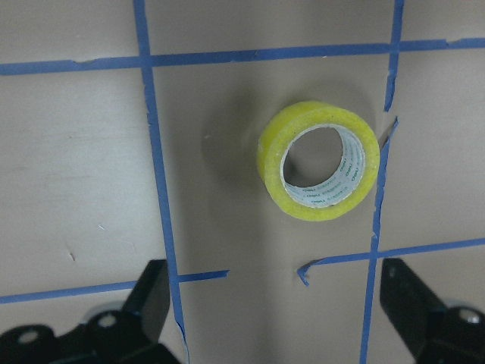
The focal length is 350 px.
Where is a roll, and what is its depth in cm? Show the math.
Location: (323, 201)
Edge pixels: (258, 144), (375, 180)
Apparent size = √((375 − 258)² + (180 − 144)²) = 122 px
Real size ≈ 11.7 cm
Distance = focal length × real size ÷ apparent size = 350 × 11.7 ÷ 122 = 33.6 cm
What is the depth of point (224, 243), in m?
0.395
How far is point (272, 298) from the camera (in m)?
0.432
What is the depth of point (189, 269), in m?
0.400
